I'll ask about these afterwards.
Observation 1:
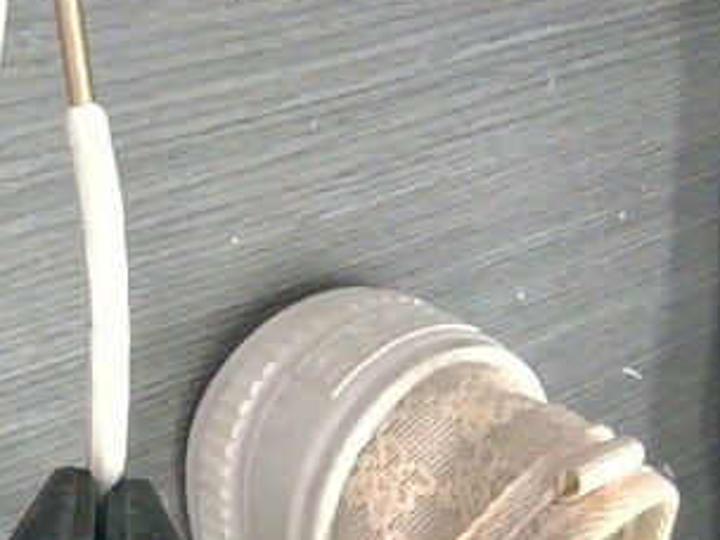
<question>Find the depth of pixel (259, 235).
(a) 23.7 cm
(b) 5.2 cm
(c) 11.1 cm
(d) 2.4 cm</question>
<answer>a</answer>
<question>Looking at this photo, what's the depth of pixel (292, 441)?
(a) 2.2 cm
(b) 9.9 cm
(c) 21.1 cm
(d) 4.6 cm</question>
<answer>c</answer>
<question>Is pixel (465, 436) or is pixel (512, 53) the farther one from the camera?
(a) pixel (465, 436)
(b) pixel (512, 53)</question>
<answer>b</answer>
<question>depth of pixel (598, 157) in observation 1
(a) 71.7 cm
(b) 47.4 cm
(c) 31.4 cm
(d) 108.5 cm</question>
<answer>c</answer>
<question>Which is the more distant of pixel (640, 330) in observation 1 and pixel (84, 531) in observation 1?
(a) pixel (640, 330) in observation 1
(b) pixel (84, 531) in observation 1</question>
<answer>a</answer>
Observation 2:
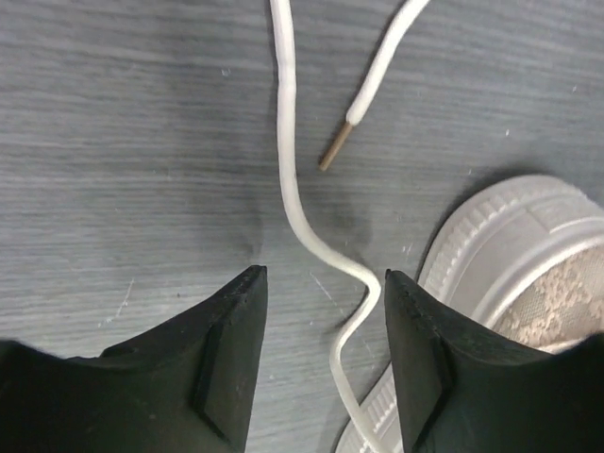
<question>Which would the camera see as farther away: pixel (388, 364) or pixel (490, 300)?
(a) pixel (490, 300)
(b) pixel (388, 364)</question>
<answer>b</answer>
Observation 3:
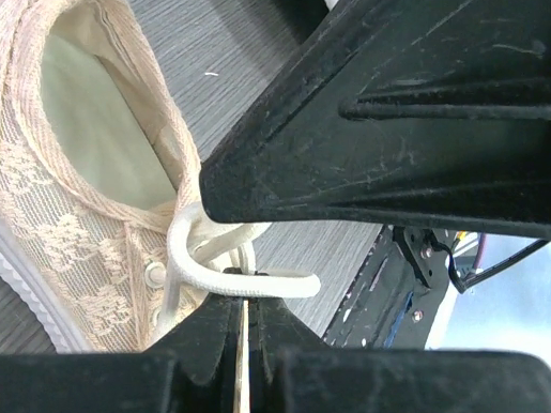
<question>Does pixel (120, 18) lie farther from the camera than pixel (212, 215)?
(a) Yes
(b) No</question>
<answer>a</answer>
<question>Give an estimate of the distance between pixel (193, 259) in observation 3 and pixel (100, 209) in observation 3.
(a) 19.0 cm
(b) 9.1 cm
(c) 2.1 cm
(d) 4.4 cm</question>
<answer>d</answer>
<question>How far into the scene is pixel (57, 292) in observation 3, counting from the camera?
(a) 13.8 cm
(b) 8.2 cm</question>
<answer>a</answer>
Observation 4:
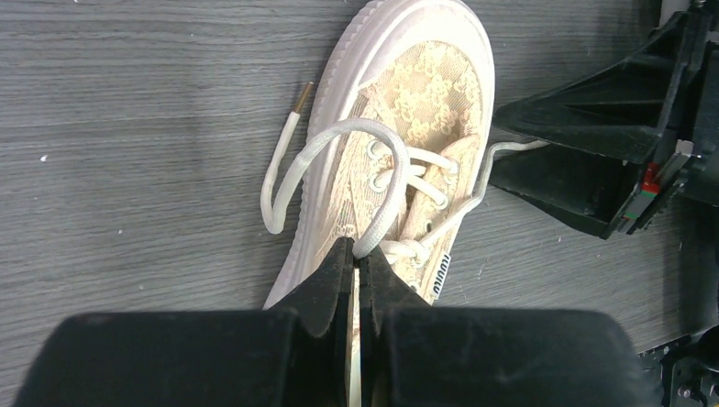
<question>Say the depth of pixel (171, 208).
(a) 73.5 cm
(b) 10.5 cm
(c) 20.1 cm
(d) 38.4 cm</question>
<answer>c</answer>
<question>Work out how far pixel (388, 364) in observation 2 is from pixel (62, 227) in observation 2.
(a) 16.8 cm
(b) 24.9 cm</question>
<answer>a</answer>
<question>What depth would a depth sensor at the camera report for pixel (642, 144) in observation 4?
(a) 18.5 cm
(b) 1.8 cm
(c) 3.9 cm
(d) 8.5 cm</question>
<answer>a</answer>
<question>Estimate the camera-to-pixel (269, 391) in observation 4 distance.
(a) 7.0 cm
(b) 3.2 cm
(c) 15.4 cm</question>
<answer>b</answer>
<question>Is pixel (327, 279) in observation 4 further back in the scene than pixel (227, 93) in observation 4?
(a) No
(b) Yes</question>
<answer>a</answer>
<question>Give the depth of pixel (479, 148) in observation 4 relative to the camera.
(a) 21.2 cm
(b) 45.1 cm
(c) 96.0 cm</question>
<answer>a</answer>
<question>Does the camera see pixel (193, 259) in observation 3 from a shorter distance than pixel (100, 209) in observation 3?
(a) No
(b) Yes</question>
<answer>b</answer>
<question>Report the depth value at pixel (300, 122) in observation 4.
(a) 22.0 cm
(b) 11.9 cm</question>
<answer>a</answer>
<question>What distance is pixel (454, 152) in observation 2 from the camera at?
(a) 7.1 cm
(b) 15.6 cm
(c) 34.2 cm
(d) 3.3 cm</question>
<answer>b</answer>
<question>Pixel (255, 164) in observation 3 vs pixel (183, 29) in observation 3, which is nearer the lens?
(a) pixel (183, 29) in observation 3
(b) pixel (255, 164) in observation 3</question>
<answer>b</answer>
